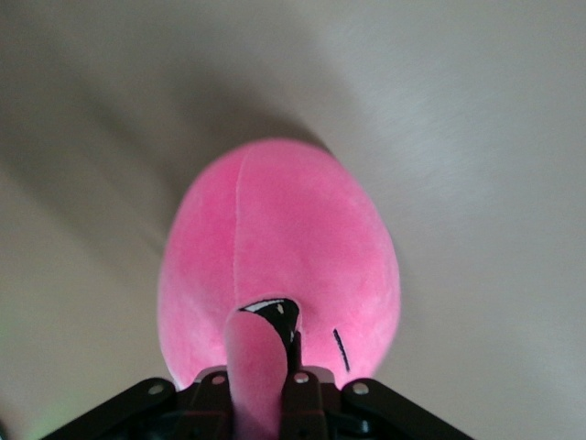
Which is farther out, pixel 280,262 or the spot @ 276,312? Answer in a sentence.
The farther one is pixel 280,262.

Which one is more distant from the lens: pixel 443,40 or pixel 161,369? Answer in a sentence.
I'd go with pixel 161,369.

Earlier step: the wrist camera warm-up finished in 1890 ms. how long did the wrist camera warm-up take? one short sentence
The wrist camera warm-up took 1890 ms.

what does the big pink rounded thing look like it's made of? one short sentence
It looks like soft, fuzzy plush fabric.

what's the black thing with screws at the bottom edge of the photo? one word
Gripper

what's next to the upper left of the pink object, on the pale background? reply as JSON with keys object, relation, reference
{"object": "dark shadow", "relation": "next to", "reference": "pink object"}

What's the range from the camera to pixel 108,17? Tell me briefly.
Roughly 0.255 m.

